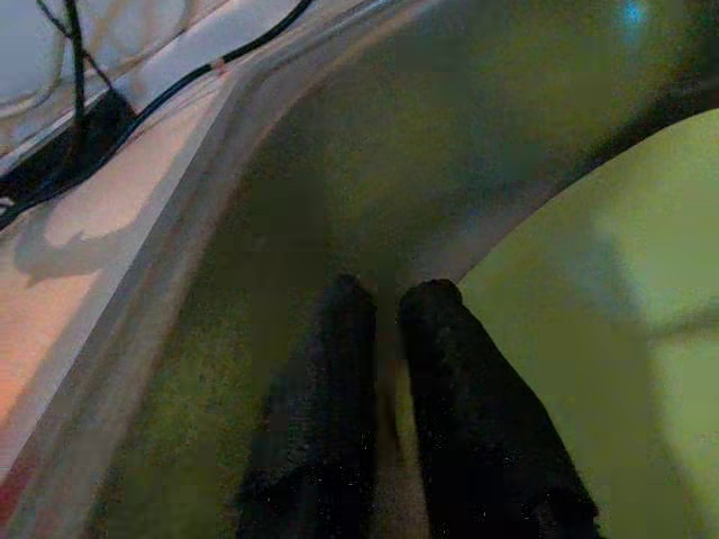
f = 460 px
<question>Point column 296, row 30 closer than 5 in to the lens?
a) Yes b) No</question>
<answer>b</answer>
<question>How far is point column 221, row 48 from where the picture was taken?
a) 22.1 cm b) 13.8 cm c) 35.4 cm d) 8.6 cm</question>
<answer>c</answer>
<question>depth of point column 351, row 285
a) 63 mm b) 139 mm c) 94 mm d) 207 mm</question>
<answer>c</answer>
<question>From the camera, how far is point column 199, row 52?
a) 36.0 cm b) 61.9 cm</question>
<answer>a</answer>
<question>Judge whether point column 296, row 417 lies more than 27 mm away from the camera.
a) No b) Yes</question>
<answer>b</answer>
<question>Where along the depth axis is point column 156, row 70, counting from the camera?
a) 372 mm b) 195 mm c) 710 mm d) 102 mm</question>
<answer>a</answer>
